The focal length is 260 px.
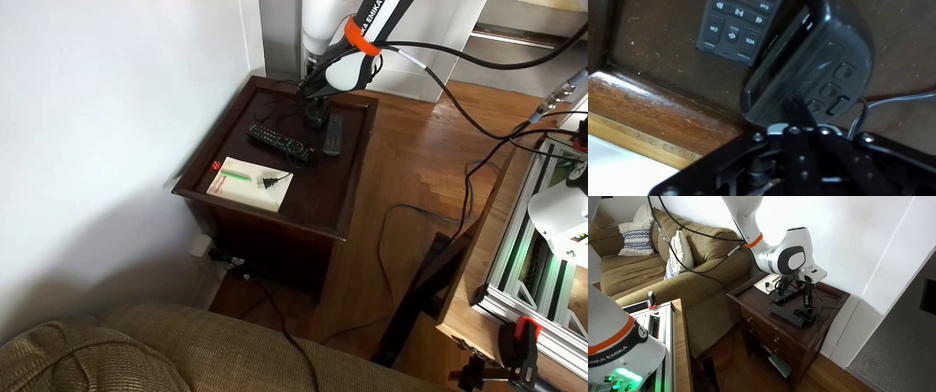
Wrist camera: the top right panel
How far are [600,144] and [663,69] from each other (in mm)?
1350

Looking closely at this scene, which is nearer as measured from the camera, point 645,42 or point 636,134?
point 645,42

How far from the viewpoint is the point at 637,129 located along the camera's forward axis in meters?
0.213

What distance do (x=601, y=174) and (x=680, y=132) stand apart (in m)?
1.272

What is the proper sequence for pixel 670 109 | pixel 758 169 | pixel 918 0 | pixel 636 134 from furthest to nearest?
pixel 636 134
pixel 670 109
pixel 918 0
pixel 758 169

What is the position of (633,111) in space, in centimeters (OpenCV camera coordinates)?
(-10.5, 1.1, 20.7)

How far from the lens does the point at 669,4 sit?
175 millimetres

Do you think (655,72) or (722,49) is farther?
(655,72)

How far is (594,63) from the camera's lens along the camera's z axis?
0.642 feet

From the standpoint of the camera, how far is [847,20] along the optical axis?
14.4 cm

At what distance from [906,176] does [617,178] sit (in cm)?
141.9

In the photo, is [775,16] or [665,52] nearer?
[775,16]

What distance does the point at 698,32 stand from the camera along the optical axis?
18.7cm

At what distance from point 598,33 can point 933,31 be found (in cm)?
23.4

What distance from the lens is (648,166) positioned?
4.483ft

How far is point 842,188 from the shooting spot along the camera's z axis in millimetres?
95

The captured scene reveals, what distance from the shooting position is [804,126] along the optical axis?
0.450 ft

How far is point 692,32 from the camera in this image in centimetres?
18.7

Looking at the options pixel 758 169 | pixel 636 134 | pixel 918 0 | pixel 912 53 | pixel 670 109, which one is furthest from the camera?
pixel 636 134

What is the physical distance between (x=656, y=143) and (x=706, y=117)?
122.0 centimetres

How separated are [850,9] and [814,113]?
6.8 centimetres

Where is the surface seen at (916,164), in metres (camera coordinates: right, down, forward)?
(0.060, 0.026, 0.107)

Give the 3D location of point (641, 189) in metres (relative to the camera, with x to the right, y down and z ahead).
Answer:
(-0.598, 0.455, 1.281)
